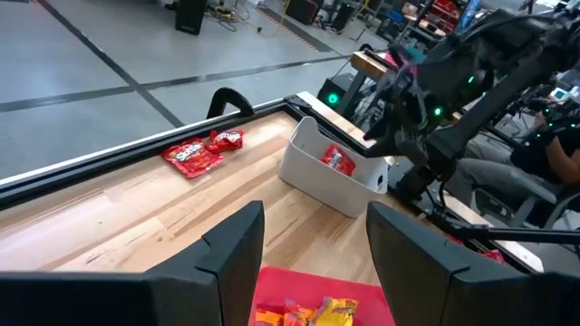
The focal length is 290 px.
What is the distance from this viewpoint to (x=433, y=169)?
612 mm

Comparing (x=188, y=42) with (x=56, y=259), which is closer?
(x=56, y=259)

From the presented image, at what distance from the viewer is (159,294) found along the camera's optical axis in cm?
3.5

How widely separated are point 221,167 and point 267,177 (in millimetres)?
86

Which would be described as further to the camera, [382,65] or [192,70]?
[192,70]

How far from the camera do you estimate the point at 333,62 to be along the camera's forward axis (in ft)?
14.29

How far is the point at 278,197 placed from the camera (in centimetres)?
51.5

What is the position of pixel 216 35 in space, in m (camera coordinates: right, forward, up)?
(-0.853, 3.294, 1.463)

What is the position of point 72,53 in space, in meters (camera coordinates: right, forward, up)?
(-1.522, 2.011, 0.774)

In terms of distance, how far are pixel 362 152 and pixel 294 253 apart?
38.9 cm

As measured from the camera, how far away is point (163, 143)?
47.8 centimetres

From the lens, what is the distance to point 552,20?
42.5 centimetres

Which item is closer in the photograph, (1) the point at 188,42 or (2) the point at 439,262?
(2) the point at 439,262

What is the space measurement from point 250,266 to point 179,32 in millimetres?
3426

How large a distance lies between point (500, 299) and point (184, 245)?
38.1 centimetres

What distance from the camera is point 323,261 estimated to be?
1.480ft

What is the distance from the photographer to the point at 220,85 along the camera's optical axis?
2.51 m

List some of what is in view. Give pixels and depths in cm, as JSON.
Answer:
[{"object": "red packet", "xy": [338, 160], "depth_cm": 60.7}]
